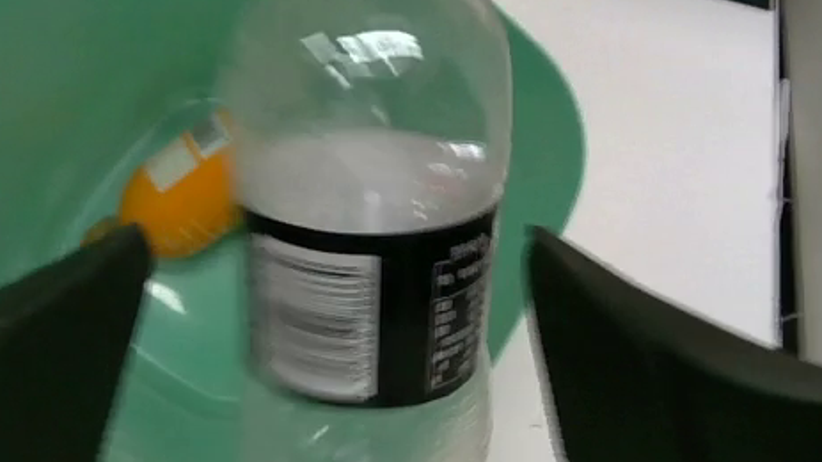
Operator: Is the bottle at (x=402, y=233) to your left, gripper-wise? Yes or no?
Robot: No
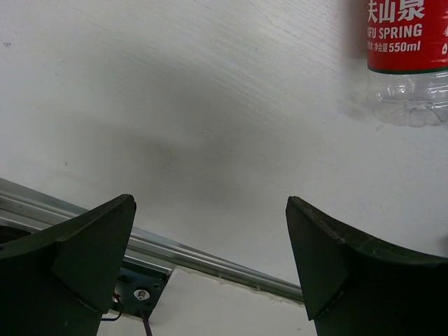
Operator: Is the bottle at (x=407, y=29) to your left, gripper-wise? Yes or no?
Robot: No
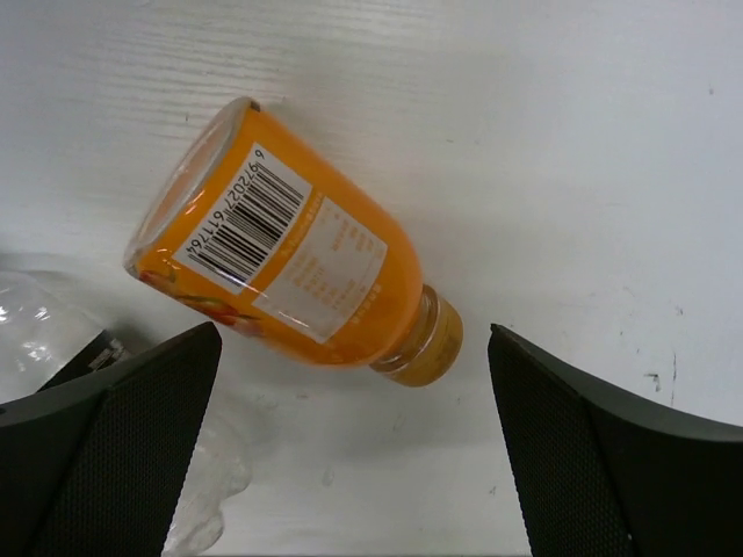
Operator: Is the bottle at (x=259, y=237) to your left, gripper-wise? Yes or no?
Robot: Yes
